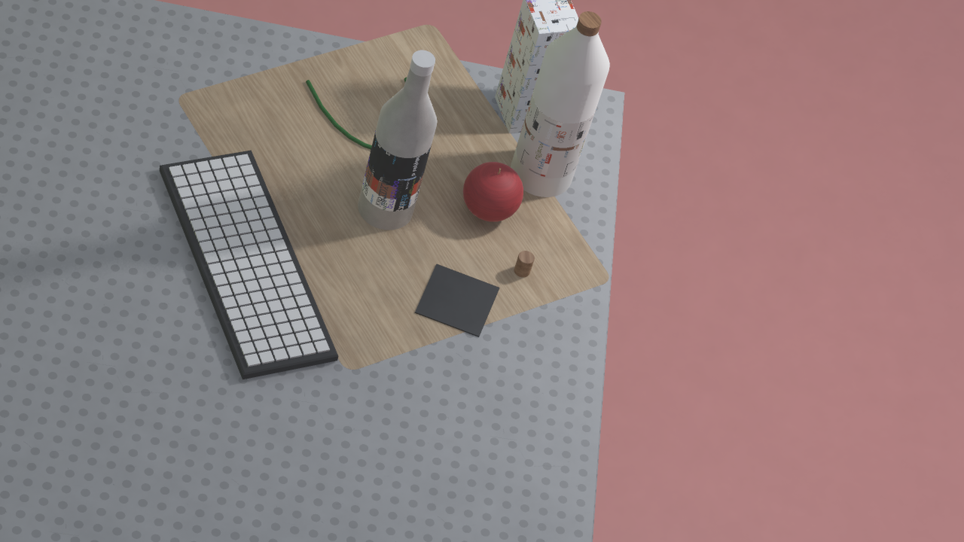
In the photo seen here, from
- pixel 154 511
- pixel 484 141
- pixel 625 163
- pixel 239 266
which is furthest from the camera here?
pixel 625 163

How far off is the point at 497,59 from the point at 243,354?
5.412ft

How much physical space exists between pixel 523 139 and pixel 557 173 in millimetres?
67

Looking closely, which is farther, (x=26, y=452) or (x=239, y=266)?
(x=239, y=266)

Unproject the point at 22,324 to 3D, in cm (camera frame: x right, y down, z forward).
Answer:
(-58.6, 6.9, 353.3)

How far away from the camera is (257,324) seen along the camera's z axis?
3.584 metres

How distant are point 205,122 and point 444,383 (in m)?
0.522

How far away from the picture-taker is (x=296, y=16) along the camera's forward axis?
5060 millimetres

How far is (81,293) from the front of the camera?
11.751ft

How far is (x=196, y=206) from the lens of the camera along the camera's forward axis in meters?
3.688

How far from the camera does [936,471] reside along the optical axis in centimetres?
468.4

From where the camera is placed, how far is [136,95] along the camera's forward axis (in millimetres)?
3811

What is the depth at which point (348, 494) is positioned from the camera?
3466 mm

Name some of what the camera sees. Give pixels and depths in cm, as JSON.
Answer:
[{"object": "tile", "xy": [457, 300], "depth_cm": 369.1}, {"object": "cylinder", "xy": [524, 263], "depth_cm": 371.7}]

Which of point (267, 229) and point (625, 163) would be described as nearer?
point (267, 229)

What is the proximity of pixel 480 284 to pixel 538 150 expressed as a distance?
20.7 cm

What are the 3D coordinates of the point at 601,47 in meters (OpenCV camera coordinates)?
(0.158, -0.296, 3.660)

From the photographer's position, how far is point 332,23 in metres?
5.065
